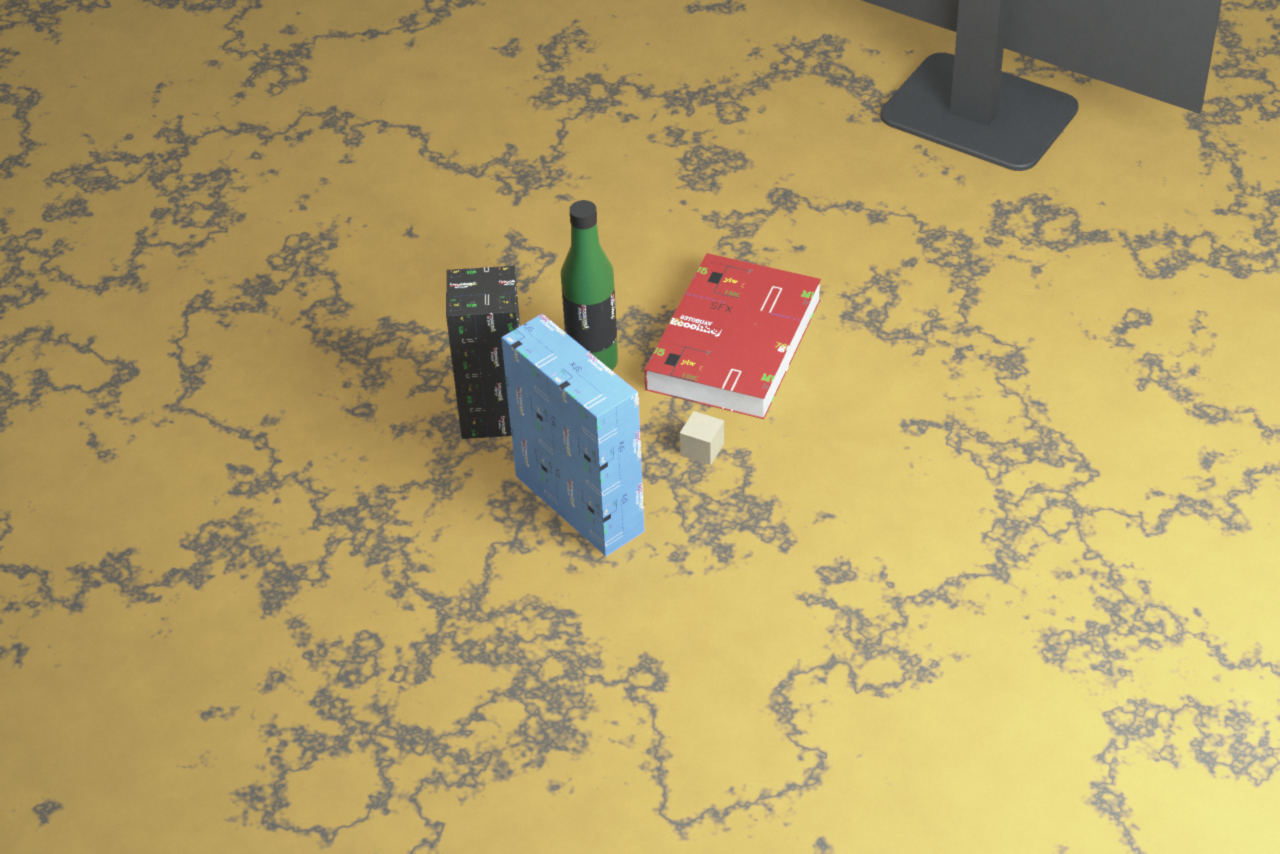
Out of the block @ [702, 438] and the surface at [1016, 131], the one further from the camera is the surface at [1016, 131].
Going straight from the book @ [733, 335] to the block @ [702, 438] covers 0.17 m.
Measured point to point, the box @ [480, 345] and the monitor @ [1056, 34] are 0.86 m apart.
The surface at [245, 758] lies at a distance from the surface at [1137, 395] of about 1.08 m.
